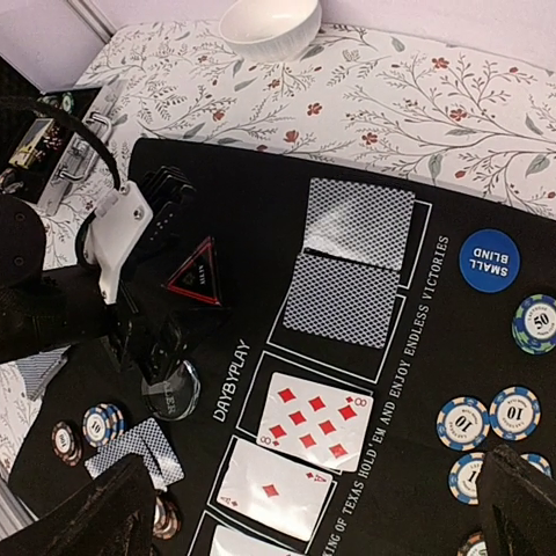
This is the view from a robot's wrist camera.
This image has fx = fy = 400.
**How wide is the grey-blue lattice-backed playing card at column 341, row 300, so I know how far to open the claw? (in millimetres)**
84 millimetres

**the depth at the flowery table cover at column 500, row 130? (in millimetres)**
323 millimetres

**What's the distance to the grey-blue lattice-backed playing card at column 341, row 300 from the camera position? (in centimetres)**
31.4 centimetres

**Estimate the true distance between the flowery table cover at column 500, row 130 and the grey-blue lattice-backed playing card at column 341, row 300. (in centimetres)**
21.9 centimetres

